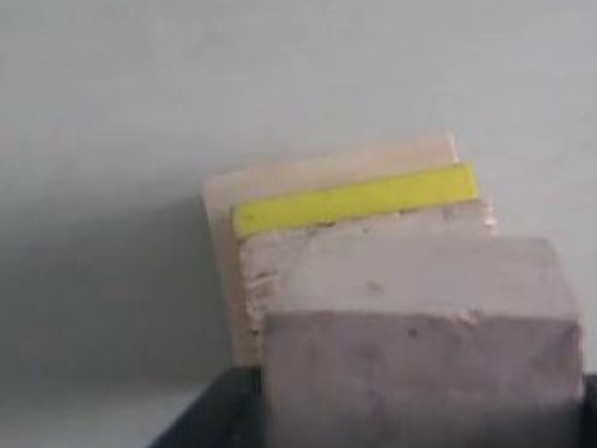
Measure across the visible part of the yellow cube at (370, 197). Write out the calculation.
Real span ≈ 6.0 cm
Edges: (232, 222), (471, 179)
Span in pixels = √((471 − 232)² + (222 − 179)²) = 243 px
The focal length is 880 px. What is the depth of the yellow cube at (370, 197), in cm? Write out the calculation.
Depth = focal length × real span / span in pixels = 880 × 6.0 / 243 = 21.7 cm
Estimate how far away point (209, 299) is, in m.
0.348
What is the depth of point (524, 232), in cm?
36.6
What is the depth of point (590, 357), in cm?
36.9
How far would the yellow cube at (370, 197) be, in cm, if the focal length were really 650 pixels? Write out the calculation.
Depth = focal length × real span / span in pixels = 650 × 6.0 / 243 = 16.0 cm
